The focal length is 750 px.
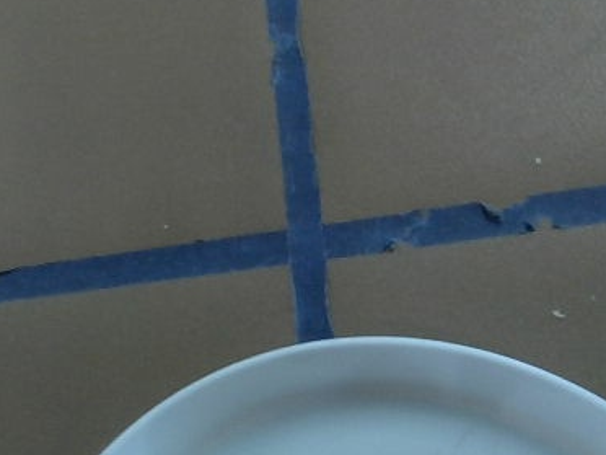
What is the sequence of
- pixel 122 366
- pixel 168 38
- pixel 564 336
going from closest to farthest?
pixel 564 336, pixel 122 366, pixel 168 38

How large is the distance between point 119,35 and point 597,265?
15.5cm

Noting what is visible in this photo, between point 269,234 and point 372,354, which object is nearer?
point 372,354

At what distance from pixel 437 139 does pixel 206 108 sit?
68 millimetres

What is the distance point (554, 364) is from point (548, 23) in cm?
9.2

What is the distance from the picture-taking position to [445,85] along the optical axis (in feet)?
0.692

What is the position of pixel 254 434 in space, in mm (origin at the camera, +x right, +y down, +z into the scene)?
(-12, 53, 188)

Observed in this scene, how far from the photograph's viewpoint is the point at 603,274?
0.189 meters

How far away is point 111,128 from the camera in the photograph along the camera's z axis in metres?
0.229

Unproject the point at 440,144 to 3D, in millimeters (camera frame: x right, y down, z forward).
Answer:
(37, -22, 207)

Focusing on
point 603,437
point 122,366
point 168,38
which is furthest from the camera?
point 168,38

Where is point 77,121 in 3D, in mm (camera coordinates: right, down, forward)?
(-69, -32, 232)

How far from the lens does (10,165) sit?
23.3 cm

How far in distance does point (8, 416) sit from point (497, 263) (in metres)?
0.143

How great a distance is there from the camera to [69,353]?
0.699 ft

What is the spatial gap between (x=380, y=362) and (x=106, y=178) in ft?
0.332

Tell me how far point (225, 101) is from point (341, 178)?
0.141 ft

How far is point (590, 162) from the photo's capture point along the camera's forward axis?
19.7 centimetres

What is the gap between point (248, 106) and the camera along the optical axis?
8.72 inches

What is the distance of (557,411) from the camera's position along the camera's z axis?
168 millimetres

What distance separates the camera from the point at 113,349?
211mm

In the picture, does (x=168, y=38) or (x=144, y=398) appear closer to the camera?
(x=144, y=398)
